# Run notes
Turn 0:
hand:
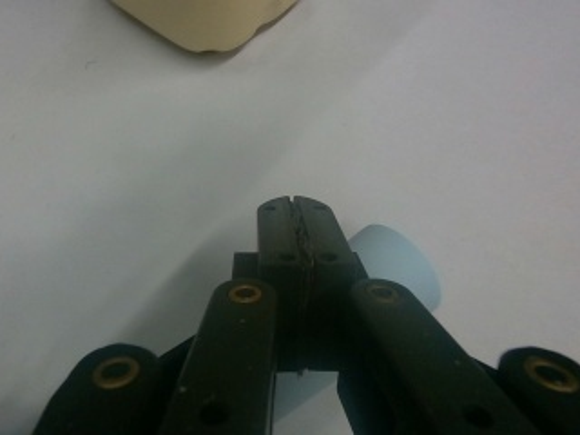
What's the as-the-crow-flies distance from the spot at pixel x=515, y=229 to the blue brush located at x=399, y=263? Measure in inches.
about 3 in
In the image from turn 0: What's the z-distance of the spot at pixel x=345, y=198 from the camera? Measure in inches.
about 6 in
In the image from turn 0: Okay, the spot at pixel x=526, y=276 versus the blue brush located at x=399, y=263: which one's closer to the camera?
the blue brush located at x=399, y=263
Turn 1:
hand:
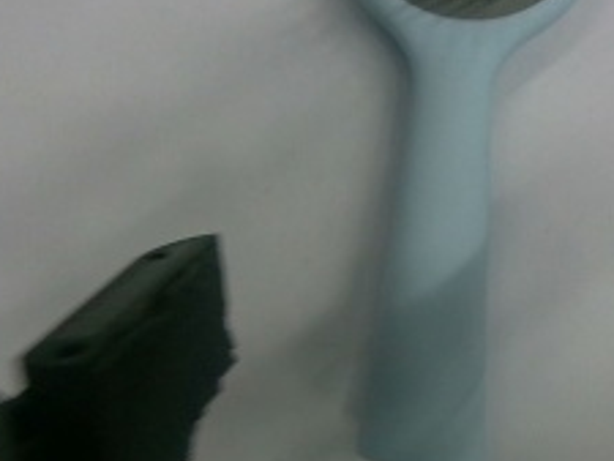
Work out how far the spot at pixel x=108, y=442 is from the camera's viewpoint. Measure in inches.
about 3 in
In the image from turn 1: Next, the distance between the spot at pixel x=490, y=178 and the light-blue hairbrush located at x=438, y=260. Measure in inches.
about 1 in
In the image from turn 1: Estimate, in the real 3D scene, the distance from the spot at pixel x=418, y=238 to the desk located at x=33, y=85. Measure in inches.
about 5 in
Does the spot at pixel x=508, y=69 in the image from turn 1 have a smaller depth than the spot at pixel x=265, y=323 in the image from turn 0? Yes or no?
no
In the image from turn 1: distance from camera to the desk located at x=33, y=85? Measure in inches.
about 7 in
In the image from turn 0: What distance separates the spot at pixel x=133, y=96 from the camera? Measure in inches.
about 6 in
